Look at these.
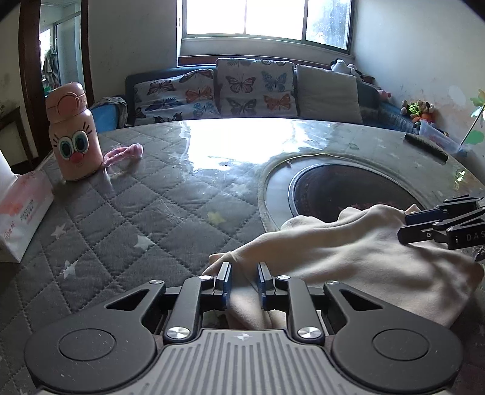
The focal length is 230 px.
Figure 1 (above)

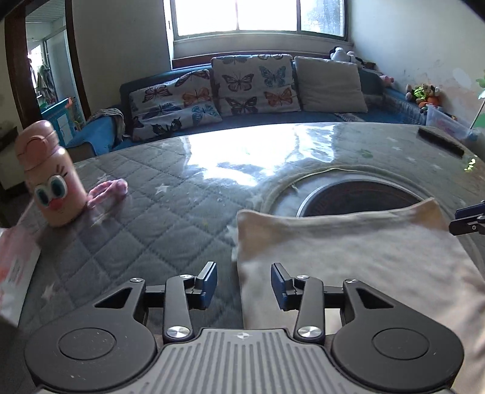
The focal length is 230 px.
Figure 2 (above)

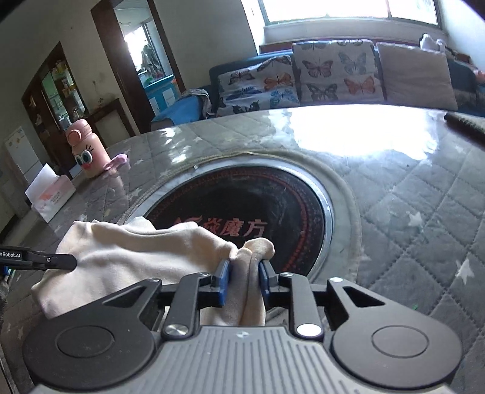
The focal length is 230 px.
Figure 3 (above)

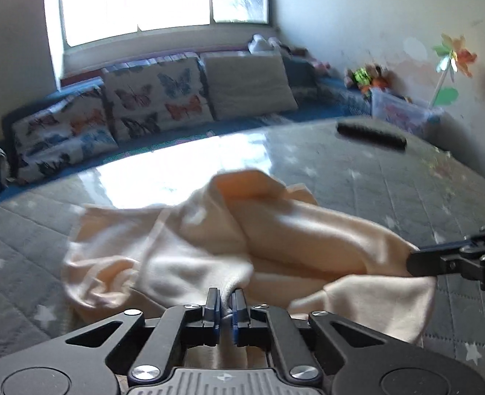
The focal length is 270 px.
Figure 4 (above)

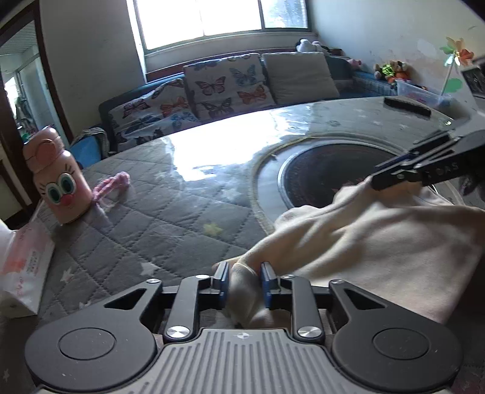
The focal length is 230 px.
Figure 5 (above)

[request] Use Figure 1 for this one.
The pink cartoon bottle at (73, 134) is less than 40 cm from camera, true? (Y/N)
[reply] Y.
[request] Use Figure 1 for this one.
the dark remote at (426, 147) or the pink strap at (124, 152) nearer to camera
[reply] The pink strap.
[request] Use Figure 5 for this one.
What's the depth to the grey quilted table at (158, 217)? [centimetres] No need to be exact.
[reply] 27 cm.
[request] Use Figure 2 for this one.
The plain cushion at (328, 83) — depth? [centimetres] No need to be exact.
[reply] 151 cm.
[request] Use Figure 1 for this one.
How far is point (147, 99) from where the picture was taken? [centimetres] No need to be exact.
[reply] 140 cm.
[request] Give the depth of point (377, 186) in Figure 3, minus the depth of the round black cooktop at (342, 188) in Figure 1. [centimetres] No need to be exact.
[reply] -9 cm.
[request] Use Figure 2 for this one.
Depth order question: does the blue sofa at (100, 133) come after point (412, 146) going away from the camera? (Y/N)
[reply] Y.
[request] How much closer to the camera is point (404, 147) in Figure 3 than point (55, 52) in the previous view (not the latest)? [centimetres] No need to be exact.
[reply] 114 cm.
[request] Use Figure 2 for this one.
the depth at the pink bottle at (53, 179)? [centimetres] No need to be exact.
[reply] 21 cm.
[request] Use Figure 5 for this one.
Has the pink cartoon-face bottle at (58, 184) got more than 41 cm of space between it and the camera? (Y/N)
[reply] N.
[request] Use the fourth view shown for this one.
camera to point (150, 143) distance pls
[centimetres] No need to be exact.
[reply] 142 cm.
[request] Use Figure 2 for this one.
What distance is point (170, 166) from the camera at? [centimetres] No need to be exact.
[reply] 35 cm.
